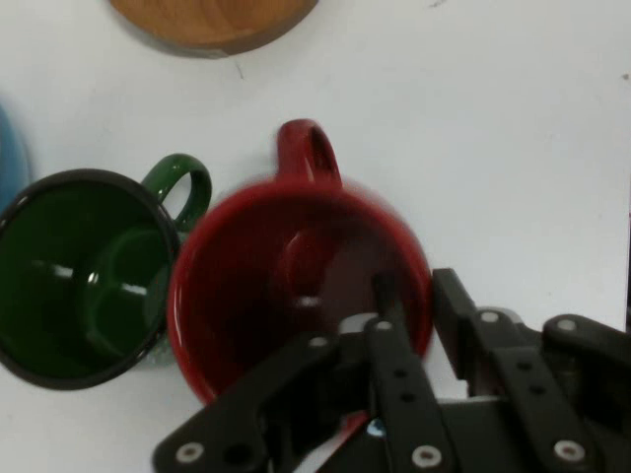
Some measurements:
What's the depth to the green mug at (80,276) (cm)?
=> Maybe 29.9cm.
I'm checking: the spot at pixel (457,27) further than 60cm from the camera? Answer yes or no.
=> No.
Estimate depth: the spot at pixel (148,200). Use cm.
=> Approximately 24.3cm.
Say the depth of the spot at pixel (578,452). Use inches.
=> The camera is 3.6in from the spot at pixel (578,452).
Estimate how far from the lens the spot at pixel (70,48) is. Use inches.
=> It's roughly 13.9in from the lens.
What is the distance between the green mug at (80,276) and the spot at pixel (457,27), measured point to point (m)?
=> Close to 0.235m.
